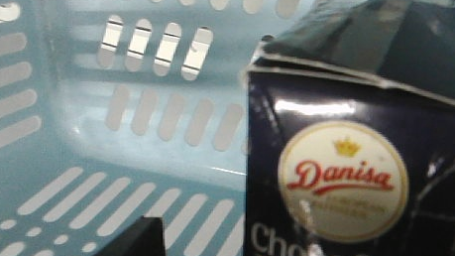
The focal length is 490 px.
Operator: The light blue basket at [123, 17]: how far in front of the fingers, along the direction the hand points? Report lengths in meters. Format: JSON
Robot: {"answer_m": 0.171}
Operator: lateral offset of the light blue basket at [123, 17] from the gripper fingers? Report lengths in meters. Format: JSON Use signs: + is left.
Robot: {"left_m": 0.091}
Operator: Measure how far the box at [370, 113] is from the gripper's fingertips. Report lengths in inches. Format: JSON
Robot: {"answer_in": 2.2}
